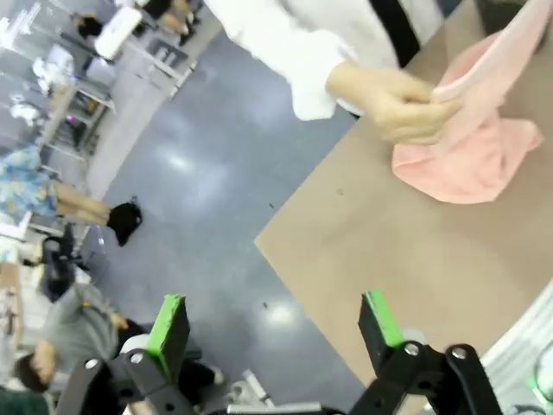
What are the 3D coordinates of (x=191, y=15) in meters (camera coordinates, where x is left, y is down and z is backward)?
(1.090, -2.537, -3.397)

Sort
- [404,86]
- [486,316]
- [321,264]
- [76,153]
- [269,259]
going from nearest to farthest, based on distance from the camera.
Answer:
1. [404,86]
2. [486,316]
3. [321,264]
4. [269,259]
5. [76,153]

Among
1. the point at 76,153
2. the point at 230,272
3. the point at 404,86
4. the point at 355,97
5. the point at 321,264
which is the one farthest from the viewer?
the point at 76,153

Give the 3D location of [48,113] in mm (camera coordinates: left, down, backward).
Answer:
(3349, -1458, -3605)

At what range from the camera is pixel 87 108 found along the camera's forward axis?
4.097 metres

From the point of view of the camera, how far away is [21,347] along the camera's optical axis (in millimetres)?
2089

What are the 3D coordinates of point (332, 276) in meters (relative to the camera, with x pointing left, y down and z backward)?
(-0.130, 0.147, -0.704)

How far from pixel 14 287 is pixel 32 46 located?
155.15 inches

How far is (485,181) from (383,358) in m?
0.596

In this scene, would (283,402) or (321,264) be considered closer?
(321,264)

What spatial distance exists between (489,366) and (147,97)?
3.963 m

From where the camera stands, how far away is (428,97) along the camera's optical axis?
32.2 cm

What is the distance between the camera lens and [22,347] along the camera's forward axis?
6.929ft

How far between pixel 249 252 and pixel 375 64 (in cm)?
147.6

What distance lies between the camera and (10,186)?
1.727 metres

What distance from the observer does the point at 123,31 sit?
89.10 inches

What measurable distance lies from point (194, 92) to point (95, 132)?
241.0 centimetres

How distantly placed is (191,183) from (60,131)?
133.74 inches

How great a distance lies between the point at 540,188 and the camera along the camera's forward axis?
48.5cm

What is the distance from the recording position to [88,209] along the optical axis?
2.446 meters

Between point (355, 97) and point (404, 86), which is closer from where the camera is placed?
point (404, 86)

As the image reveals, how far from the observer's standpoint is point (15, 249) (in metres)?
2.586

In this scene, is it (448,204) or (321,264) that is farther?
(321,264)
